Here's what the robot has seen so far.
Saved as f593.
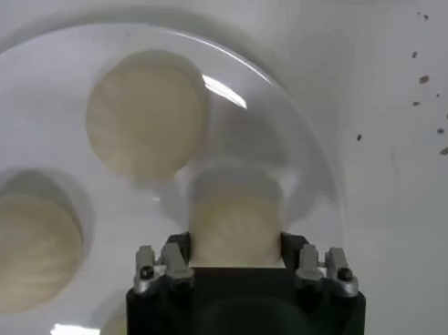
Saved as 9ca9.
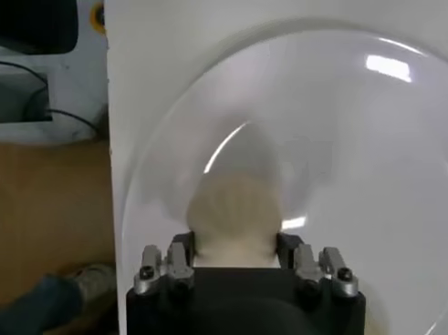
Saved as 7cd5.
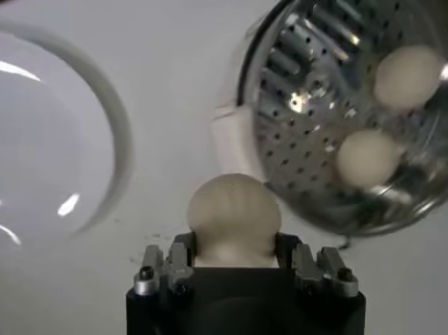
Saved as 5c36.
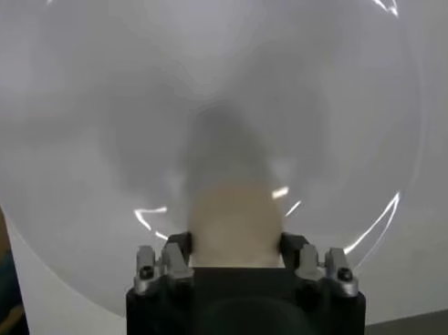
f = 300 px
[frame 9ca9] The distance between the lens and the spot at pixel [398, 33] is 25 cm.
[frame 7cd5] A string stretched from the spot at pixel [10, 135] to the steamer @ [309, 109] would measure 43 cm.
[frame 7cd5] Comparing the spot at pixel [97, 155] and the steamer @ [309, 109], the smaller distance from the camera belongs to the steamer @ [309, 109].
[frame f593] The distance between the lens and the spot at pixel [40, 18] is 22 cm.
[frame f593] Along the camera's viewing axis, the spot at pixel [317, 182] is 24 cm out.
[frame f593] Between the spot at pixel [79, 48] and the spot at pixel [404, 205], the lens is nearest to the spot at pixel [79, 48].
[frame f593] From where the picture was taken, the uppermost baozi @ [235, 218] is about 23 cm away.
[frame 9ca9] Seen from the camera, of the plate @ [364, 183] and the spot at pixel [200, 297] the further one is the plate @ [364, 183].
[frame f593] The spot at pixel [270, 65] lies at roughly 23 cm from the camera.
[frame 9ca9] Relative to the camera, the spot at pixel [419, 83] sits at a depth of 24 cm.
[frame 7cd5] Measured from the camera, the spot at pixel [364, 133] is 38 cm away.
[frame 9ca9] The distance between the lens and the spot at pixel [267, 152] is 25 cm.
